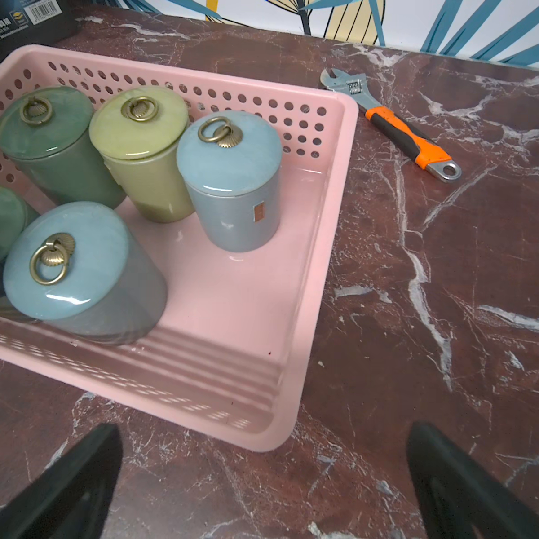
With the pink basket at pixel <214, 373> as the reference, the blue tea canister at pixel <82, 277> lies to the left in the picture.
To be horizontally centred in the photo, the yellow-green canister at pixel <139, 124> would need to move right.
Looking at the image, the blue tea canister at pixel <82, 277> is positioned relative to the pink basket at pixel <214, 373> in this vertical direction: up.
Considering only the image's vertical axis, the way the pink basket at pixel <214, 373> lies from the yellow-green canister at pixel <139, 124> is down.
